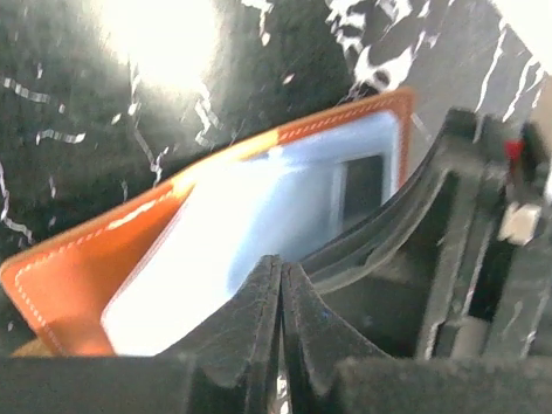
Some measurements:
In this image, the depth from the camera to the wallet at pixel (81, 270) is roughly 17 cm.
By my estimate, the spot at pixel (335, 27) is 17 cm from the camera.
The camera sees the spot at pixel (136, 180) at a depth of 17 cm.
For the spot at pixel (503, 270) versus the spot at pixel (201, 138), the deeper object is the spot at pixel (201, 138).
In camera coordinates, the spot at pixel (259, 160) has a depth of 18 cm.
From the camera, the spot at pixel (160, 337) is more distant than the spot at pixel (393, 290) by 3 cm.
